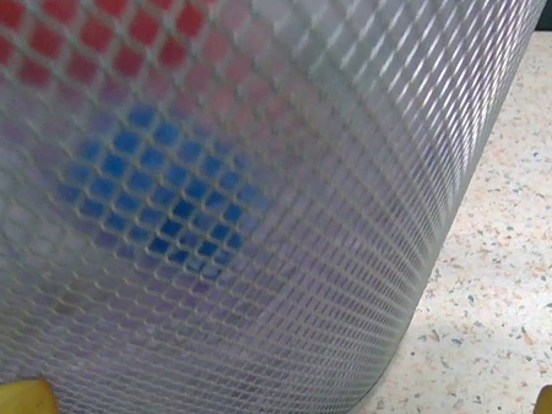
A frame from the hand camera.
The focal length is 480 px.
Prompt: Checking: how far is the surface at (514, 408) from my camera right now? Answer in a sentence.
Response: The distance between the lens and the surface at (514, 408) is 181 mm.

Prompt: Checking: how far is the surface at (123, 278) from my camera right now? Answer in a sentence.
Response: The distance between the lens and the surface at (123, 278) is 81 mm.

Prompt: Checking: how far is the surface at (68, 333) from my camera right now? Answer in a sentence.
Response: The distance between the lens and the surface at (68, 333) is 87 mm.

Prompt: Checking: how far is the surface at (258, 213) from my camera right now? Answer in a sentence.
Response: The distance between the lens and the surface at (258, 213) is 81 mm.

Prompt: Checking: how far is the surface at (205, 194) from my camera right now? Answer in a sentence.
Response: The distance between the lens and the surface at (205, 194) is 75 mm.

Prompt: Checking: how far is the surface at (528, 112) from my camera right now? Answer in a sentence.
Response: The distance between the lens and the surface at (528, 112) is 334 mm.

